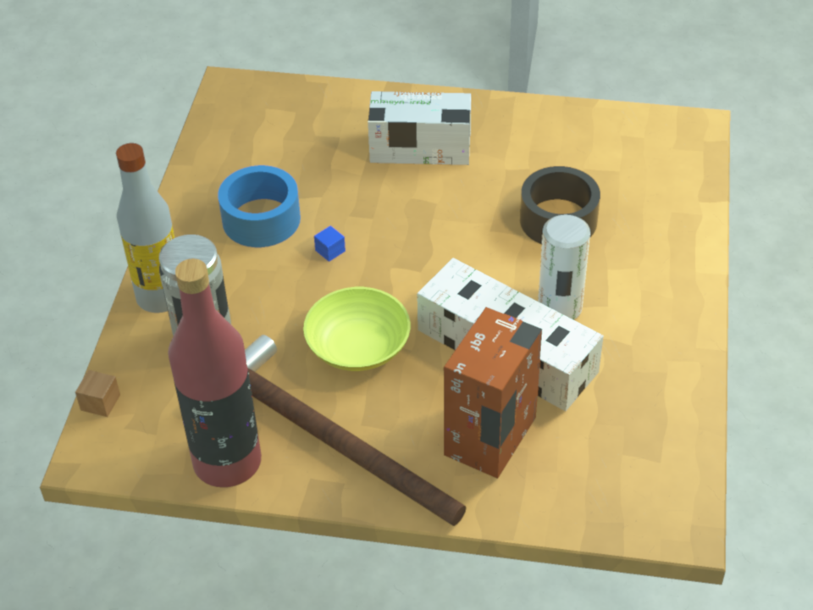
Looking through the camera, the surface at x=47, y=15 is about 3.67 metres away.
The depth of the can @ x=564, y=264 is 1.62 metres.
The distance of the surface at x=597, y=479 from the box @ x=561, y=335 is about 0.17 metres.
The image puts the box @ x=561, y=335 at a depth of 1.60 metres.
